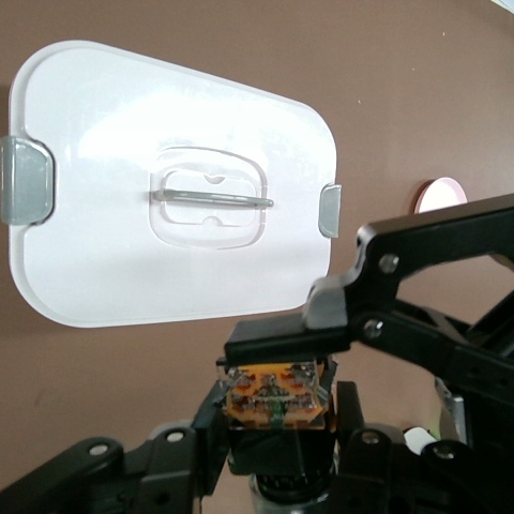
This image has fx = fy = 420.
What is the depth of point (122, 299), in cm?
37.1
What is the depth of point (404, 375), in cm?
89.4
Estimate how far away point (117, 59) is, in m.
0.344
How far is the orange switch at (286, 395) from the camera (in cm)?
12.5
